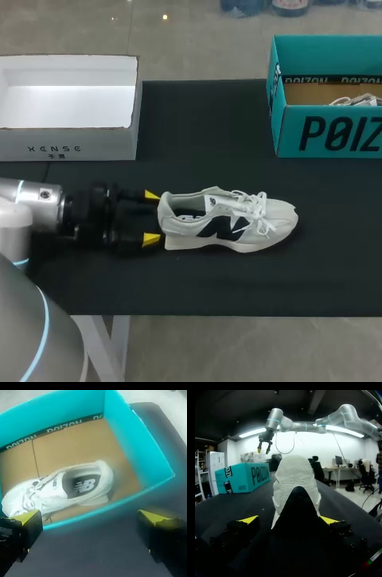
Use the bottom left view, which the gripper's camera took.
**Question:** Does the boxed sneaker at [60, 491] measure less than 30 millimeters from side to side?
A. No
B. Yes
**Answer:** A

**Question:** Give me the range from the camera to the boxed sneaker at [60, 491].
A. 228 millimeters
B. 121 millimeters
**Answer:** A

